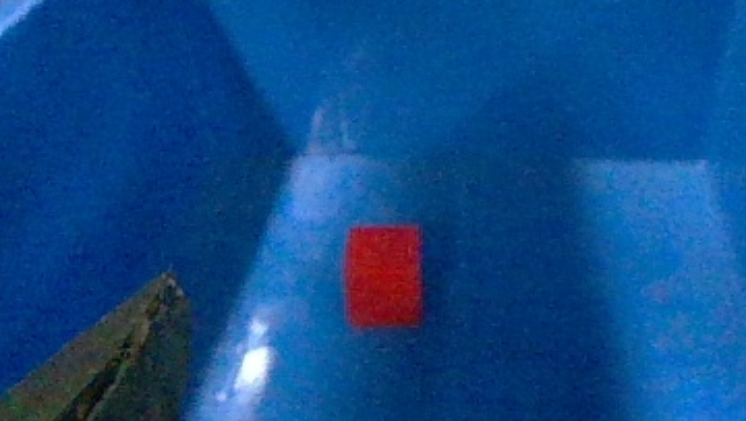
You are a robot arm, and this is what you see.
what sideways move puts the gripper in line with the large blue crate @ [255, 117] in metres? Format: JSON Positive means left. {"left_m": 0.141}
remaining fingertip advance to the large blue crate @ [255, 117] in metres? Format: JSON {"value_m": 0.371}
